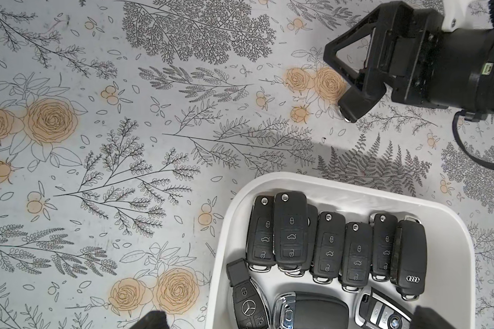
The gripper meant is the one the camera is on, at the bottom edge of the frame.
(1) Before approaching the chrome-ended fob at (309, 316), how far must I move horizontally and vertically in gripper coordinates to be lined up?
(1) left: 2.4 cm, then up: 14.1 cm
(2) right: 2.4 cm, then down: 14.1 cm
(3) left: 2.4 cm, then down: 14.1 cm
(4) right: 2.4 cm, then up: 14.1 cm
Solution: 2
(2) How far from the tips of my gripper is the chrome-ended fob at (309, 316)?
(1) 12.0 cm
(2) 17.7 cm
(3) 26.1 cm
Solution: 2
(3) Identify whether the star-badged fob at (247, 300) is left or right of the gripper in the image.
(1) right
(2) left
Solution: 2
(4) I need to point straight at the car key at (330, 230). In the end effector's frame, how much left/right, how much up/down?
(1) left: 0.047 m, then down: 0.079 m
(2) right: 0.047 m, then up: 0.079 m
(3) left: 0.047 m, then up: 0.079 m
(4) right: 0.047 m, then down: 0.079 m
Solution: 4
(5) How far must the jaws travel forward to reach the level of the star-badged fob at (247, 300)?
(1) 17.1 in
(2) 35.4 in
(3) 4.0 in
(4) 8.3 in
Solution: 3
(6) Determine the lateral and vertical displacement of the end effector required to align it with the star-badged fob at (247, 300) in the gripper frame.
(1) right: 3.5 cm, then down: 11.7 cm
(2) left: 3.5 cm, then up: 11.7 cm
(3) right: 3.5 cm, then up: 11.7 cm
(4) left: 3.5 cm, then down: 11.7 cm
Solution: 4
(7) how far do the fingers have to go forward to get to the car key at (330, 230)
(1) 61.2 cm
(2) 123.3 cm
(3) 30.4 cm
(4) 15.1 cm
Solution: 4
